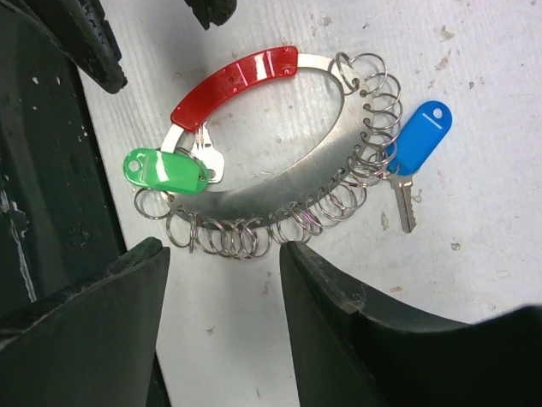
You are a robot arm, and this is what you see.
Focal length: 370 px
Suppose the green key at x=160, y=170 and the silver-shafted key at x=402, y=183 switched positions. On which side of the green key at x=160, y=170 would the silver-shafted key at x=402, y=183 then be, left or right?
left
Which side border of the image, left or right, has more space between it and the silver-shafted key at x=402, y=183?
left
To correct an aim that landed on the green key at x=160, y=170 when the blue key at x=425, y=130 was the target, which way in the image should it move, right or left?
right
